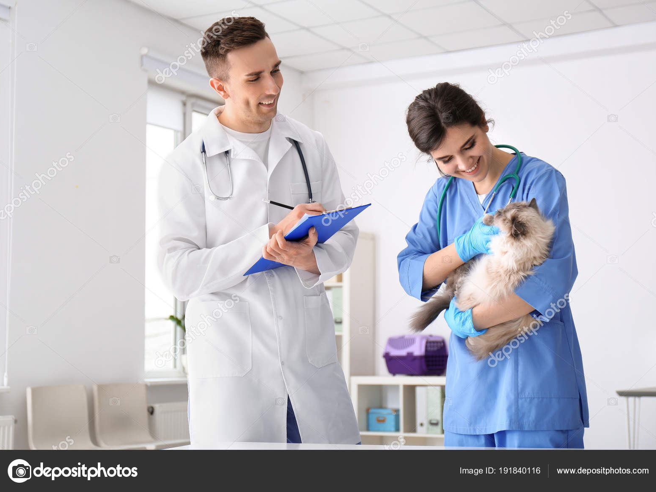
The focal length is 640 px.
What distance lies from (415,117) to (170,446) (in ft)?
10.9

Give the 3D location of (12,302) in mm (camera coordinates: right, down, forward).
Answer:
(-1874, 338, 3828)

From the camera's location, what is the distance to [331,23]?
521 centimetres

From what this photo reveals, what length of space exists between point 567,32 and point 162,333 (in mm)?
4101

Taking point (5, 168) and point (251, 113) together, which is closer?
point (251, 113)

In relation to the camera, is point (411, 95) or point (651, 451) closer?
point (651, 451)

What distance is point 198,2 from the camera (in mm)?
4773

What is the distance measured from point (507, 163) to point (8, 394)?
3.29m

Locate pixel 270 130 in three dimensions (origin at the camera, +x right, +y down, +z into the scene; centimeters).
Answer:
(-17, -34, 192)

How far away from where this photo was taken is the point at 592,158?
5289 millimetres

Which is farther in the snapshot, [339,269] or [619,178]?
[619,178]

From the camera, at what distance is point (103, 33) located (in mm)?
4473

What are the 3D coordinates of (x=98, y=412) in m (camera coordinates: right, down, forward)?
(-1.47, 1.07, 4.13)

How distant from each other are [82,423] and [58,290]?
84cm

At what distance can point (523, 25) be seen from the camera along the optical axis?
17.0ft

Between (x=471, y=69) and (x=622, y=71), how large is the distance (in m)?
1.23

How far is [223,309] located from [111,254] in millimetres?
2984

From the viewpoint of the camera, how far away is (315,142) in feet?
6.54

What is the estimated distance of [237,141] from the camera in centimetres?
186

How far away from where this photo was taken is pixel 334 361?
180cm

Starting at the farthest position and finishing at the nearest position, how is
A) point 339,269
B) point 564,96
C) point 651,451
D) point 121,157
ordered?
point 564,96 → point 121,157 → point 339,269 → point 651,451

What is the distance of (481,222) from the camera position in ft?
5.51

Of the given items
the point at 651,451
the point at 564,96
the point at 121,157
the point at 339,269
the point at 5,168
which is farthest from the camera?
the point at 564,96
